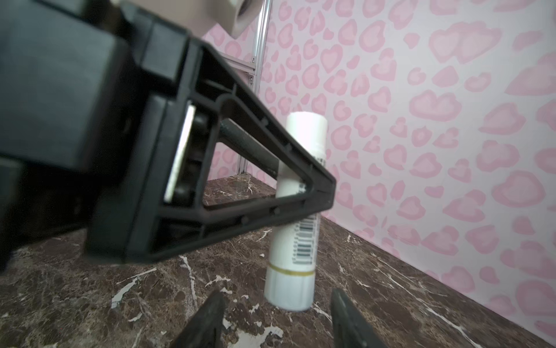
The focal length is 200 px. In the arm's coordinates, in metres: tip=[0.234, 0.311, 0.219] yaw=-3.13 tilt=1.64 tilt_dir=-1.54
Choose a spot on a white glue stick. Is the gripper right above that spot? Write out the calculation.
White glue stick: pixel (296, 241)
Where the gripper would land: (274, 286)
Error right in the picture ≈ 0.006 m
Error up in the picture ≈ 0.006 m
Picture right, in the arm's axes = (cos(yaw), sin(yaw)) = (cos(-3.13), sin(-3.13)) = (-1.000, -0.012)
Picture up, in the arm's axes = (-sin(yaw), cos(yaw)) = (0.012, -1.000)
Move = error right × picture right + error up × picture up = 0.006 × (-1.000, -0.012) + 0.006 × (0.012, -1.000) = (-0.006, -0.006) m
Goal = tip + move = (0.234, 0.311) + (-0.006, -0.006) = (0.228, 0.305) m
Distance to move = √((-0.006)² + (-0.006)²) = 0.008 m
Lined up (within 0.02 m)? 0.008 < 0.02, so yes
